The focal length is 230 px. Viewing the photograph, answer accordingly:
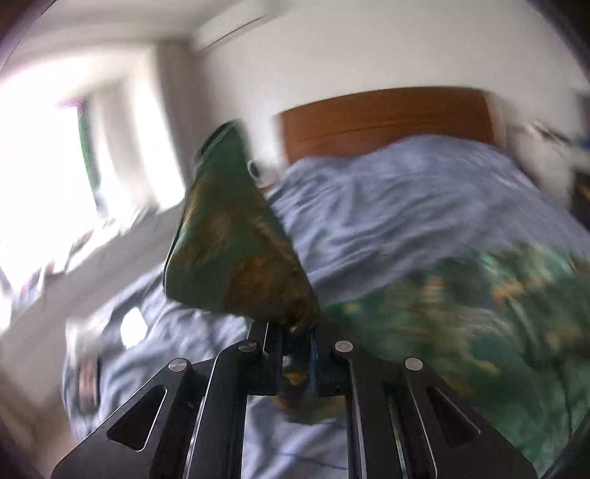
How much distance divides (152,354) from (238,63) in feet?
7.561

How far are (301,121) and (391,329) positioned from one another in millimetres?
1772

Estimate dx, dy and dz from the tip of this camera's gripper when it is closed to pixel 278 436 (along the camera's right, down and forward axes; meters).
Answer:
(-0.017, 0.183, 0.057)

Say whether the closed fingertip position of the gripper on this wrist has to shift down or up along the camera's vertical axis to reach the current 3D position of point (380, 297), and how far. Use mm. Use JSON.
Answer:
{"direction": "down", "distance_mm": 51}

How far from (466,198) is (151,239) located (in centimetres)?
201.8

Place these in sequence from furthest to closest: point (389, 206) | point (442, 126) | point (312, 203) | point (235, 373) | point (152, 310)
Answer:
point (442, 126), point (312, 203), point (389, 206), point (152, 310), point (235, 373)

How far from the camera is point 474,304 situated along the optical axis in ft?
0.855

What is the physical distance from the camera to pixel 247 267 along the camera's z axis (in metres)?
0.077

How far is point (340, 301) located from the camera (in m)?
0.356

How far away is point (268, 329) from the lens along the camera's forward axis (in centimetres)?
8.5

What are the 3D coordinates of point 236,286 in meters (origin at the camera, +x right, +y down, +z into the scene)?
(-0.020, 0.015, 0.077)

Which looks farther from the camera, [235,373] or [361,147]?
[361,147]

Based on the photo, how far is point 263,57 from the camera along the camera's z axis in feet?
4.921

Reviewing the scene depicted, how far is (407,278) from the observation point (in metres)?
0.359

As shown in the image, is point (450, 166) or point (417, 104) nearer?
point (450, 166)

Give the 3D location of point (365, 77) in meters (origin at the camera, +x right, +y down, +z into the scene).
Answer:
(0.558, -1.278, 1.341)

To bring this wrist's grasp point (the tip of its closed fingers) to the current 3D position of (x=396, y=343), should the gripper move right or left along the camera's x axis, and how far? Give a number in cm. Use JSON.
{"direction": "right", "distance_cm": 12.7}

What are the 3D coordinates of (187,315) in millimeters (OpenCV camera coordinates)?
(-220, 151, 420)

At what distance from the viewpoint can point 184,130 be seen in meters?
1.753

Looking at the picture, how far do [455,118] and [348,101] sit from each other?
2.725 feet

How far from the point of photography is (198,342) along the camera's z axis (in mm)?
354

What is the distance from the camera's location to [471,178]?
2.816 ft

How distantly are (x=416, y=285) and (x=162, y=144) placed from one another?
2.169 metres

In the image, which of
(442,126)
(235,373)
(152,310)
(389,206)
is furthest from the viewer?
(442,126)

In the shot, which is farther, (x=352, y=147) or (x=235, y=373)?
(x=352, y=147)

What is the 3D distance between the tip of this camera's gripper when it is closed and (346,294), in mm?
264

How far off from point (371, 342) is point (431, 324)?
0.090 metres
